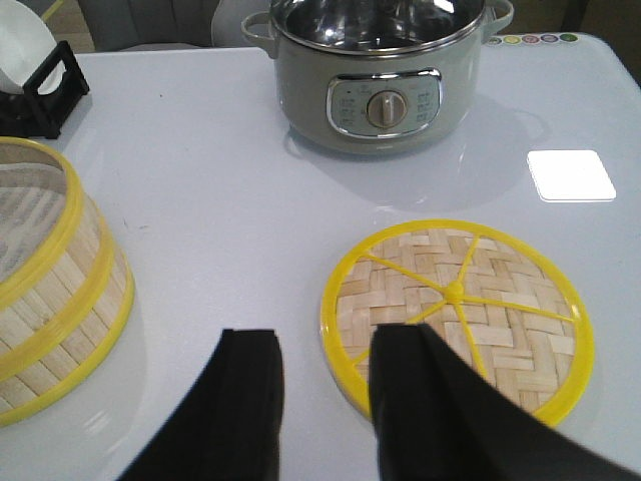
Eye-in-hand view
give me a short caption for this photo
gripper above a table of steaming cookware
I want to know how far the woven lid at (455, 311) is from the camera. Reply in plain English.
Roughly 15.6 inches.
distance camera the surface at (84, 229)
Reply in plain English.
It's about 15.4 inches away.
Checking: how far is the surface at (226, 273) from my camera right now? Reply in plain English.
About 19.2 inches.
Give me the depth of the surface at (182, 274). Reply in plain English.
Maybe 19.2 inches.
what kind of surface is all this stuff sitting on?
it's on a smooth, pale grey-white tabletop.
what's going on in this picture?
a black two-fingered gripper reaches over a table with a grey electric pot, a round woven steamer basket and a woven lid with a yellow rim.
